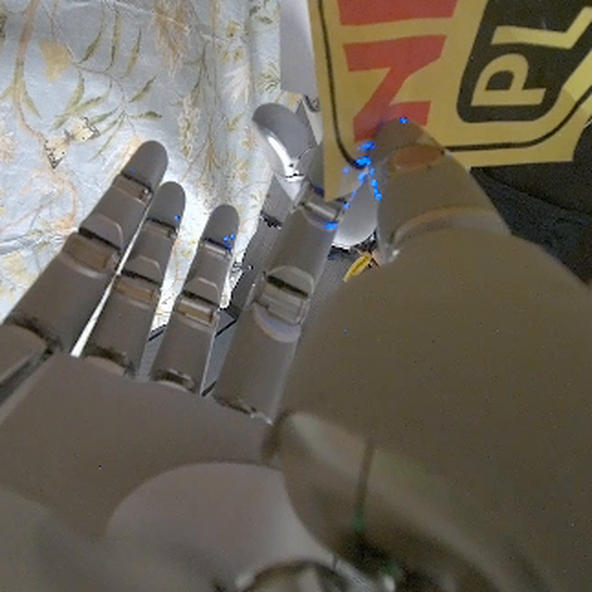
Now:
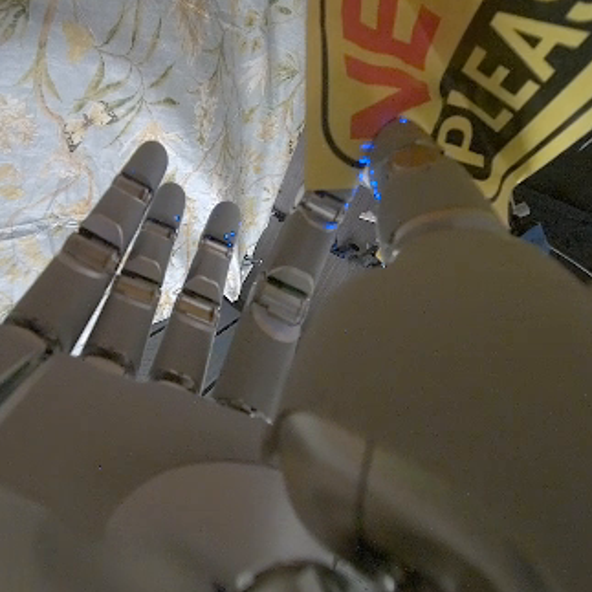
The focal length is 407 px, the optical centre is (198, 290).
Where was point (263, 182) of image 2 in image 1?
[249, 189]
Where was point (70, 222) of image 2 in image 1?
[55, 237]
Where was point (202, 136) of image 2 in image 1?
[186, 147]
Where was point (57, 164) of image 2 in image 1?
[39, 180]
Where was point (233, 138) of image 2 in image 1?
[218, 147]
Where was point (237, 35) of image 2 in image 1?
[218, 46]
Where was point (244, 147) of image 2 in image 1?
[230, 155]
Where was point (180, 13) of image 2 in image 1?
[159, 27]
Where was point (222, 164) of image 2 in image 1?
[207, 173]
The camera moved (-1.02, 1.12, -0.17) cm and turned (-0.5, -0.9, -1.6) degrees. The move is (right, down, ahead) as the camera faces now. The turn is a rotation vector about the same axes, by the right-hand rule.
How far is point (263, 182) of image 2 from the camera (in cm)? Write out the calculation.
In image 1: (249, 189)
Lens distortion: small, but non-square pixels can throw off triangulation
Depth ≈ 109.9 cm
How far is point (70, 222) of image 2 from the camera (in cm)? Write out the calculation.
In image 1: (55, 237)
Lens distortion: small
Corrected for the turn = (55, 237) rotated by (0.5, 0.9, 1.6) degrees = (64, 230)
Shift in y = 230 - 222 = 8 px, too small to triangulate
Depth ≈ 68.3 cm
